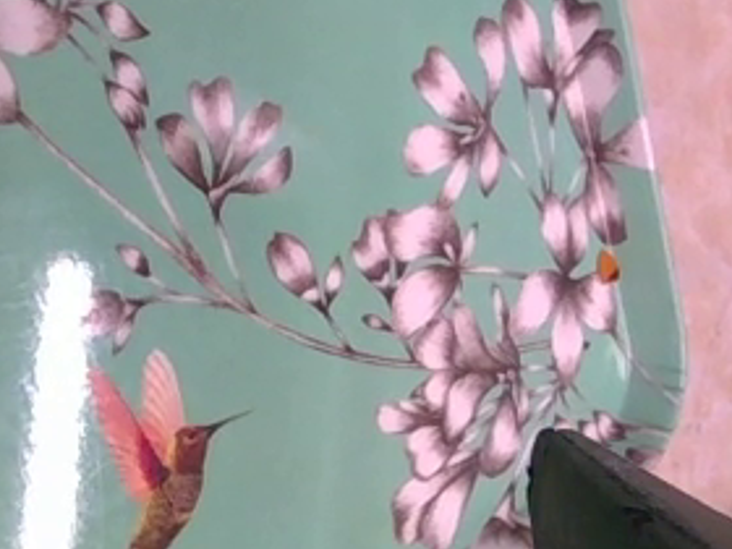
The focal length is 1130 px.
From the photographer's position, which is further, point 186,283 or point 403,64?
point 403,64

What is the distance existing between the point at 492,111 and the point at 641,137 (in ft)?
0.20

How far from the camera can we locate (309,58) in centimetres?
32.5

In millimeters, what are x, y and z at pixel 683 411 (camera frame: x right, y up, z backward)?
(122, -54, -464)

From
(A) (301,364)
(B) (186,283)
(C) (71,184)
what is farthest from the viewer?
(A) (301,364)

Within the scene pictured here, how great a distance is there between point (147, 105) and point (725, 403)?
0.974 feet

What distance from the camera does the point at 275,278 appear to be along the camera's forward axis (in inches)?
12.68

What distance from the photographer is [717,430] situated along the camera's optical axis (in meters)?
0.48

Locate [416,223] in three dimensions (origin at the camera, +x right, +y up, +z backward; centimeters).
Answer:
(1.4, 1.6, -35.7)

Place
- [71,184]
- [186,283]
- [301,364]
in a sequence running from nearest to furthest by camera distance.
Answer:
[71,184] → [186,283] → [301,364]

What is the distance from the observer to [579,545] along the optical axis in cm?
13.2

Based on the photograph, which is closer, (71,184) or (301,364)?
(71,184)

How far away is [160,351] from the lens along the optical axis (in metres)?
0.30

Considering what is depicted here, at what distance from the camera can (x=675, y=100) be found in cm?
44.8

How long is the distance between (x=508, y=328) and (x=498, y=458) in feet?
0.14

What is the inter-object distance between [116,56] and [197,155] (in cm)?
3.5

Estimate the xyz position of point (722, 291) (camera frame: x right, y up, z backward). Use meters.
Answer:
(0.140, -0.007, -0.477)

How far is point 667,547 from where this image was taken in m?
0.11

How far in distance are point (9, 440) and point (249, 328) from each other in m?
0.08

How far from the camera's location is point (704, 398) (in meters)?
0.47

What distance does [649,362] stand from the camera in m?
0.43

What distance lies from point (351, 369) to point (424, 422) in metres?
0.04
